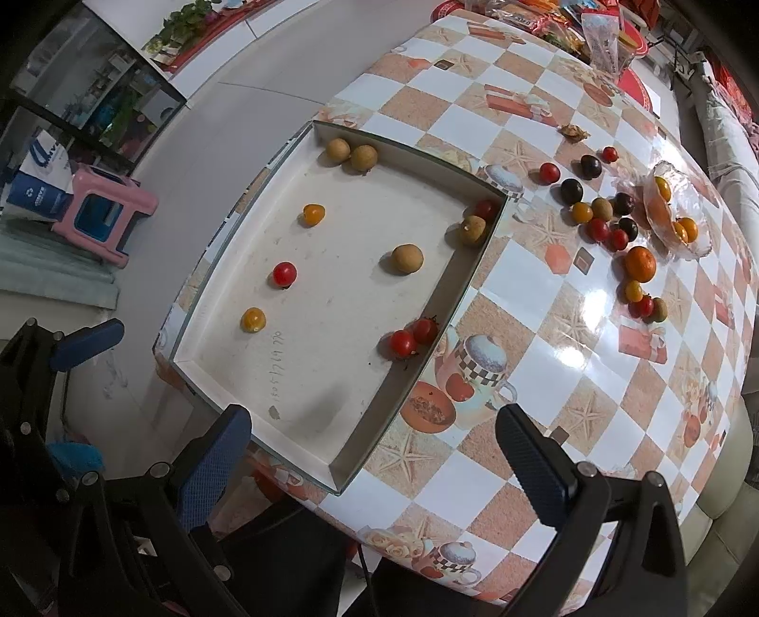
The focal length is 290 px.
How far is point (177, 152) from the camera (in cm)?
102.8
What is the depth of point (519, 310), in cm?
24.0
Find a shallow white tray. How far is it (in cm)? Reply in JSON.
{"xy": [236, 393], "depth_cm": 26.2}
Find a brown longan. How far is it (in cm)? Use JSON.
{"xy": [406, 257], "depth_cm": 23.2}
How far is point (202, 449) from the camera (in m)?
0.076
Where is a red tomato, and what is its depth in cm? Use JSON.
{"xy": [284, 273], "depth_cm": 24.5}
